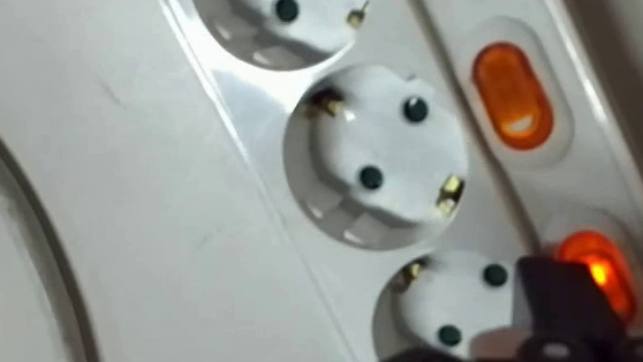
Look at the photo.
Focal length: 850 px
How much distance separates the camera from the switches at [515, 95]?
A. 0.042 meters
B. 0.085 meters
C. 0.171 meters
C
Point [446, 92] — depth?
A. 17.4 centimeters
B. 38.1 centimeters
A
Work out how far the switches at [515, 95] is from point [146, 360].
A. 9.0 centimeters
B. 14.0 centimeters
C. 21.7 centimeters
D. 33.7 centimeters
B
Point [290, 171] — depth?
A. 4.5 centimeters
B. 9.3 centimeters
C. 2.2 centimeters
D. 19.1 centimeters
D
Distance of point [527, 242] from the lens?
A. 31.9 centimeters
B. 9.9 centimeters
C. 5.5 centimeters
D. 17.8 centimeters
D
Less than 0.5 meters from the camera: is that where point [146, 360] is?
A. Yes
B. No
A
